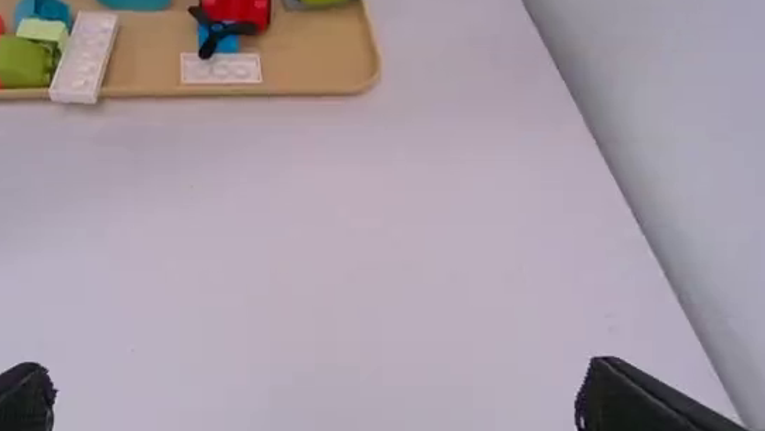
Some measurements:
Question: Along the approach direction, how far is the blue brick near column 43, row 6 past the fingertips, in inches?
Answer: 15.4 in.

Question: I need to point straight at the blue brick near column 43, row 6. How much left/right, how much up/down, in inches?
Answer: Left: 8.8 in, up: 0.5 in.

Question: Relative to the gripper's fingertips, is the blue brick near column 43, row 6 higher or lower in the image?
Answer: Higher.

